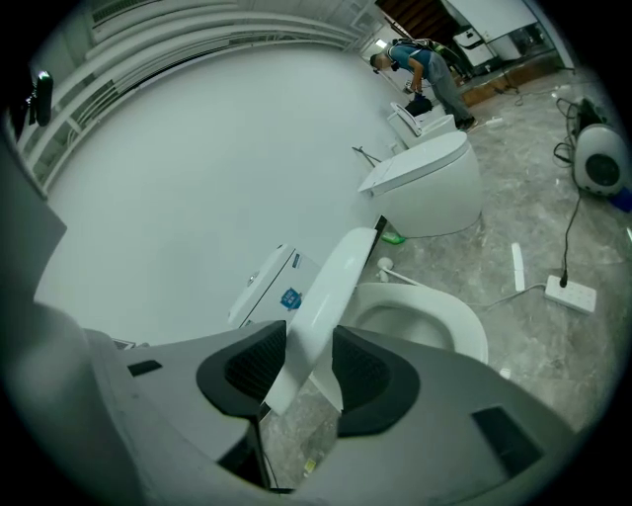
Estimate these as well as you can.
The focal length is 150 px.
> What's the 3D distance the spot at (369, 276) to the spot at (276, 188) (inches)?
about 34.8 in
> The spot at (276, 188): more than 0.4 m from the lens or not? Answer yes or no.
yes
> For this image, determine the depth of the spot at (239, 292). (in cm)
about 76.6 cm
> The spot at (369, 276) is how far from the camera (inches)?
about 40.9 in
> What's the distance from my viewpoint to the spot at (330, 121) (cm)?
about 115.5 cm
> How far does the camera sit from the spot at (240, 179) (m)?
about 0.803 m
